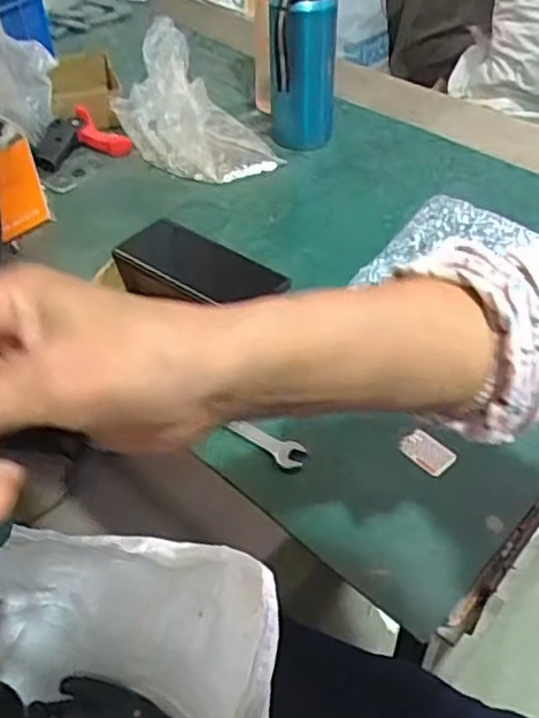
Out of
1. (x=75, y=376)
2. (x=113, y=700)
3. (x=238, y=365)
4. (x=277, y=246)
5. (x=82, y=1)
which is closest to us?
(x=75, y=376)

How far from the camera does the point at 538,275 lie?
1.029 ft

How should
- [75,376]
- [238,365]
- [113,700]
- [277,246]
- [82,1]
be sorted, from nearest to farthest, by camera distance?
[75,376] < [238,365] < [113,700] < [277,246] < [82,1]

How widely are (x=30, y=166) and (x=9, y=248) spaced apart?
8.1 cm

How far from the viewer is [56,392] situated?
0.228 meters

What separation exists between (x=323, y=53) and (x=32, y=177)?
32.8 centimetres

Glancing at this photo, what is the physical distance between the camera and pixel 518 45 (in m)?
1.351

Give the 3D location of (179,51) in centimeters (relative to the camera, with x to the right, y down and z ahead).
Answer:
(-10.0, -34.3, 77.5)

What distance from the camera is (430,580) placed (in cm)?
48.0

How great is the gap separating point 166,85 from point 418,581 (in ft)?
1.908

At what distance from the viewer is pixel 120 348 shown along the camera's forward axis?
236 mm

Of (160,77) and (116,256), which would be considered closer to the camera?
(116,256)

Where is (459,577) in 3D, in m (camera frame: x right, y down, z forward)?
(0.130, 0.149, 0.481)

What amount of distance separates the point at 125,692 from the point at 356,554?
25.5cm

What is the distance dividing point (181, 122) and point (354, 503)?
1.570ft

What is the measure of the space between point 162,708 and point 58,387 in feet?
1.492

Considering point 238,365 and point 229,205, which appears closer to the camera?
point 238,365

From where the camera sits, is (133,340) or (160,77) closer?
(133,340)

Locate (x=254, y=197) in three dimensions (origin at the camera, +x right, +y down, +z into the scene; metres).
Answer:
(-0.016, -0.178, 0.767)

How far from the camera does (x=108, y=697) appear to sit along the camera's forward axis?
1.937 ft

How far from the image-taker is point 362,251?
752 mm

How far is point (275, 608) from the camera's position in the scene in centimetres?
39.4

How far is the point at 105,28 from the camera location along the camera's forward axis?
88.4cm
